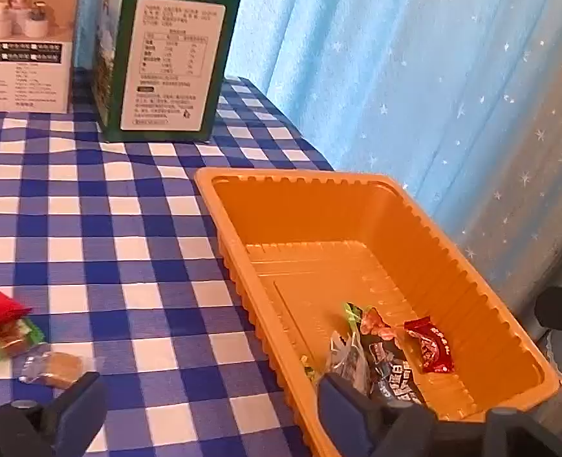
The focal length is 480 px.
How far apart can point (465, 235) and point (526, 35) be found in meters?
0.547

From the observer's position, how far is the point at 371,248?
1.587 ft

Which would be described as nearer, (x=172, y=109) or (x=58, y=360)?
(x=58, y=360)

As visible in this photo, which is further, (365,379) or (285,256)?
(285,256)

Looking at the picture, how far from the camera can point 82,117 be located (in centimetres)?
54.3

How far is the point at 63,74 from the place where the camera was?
50.9cm

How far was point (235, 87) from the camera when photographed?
2.495 ft

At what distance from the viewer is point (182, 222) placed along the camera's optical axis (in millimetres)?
430

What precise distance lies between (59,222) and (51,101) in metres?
0.225

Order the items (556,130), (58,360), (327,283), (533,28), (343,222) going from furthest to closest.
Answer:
(556,130)
(533,28)
(343,222)
(327,283)
(58,360)

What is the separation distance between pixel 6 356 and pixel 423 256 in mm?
353

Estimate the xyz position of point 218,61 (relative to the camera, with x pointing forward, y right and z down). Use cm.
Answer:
(50.5, -6.4, -18.4)

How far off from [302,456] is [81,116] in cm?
46.5

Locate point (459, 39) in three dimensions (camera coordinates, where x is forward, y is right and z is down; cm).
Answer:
(81.9, 34.3, -35.6)

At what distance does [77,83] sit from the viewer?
622 mm

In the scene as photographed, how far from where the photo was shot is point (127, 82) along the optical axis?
1.554 ft

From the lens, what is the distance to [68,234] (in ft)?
1.222

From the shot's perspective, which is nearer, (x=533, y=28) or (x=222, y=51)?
(x=222, y=51)

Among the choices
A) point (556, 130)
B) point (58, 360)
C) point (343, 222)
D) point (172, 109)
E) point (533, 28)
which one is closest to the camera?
point (58, 360)

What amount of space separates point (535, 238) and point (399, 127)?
0.500 m

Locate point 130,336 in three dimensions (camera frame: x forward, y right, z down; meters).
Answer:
(0.316, -0.103, 0.074)

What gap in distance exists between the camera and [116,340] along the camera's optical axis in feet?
1.015

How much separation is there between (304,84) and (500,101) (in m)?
0.439
